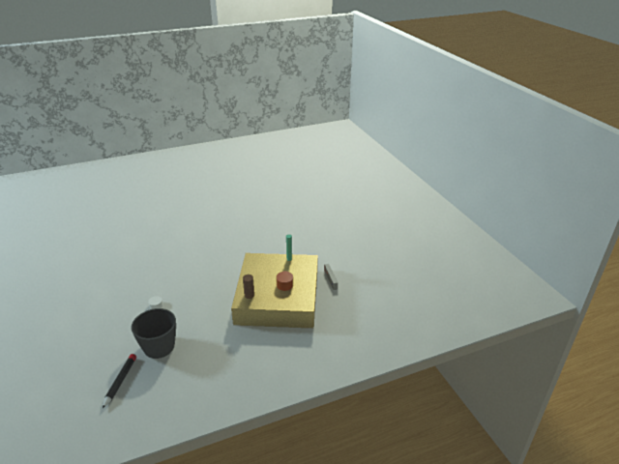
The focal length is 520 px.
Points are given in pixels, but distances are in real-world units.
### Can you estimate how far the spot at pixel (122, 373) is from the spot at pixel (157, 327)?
11.5 cm

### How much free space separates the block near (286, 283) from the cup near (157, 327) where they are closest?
11.0 cm

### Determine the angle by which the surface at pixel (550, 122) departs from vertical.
0°

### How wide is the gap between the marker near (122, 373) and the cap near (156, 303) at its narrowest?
13.2 cm

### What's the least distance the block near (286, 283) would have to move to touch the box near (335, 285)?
1.5 cm

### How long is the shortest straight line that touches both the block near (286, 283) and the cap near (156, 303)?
16.0 cm

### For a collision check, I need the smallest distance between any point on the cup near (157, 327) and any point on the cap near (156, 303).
7.4 cm

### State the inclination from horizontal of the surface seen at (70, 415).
0°

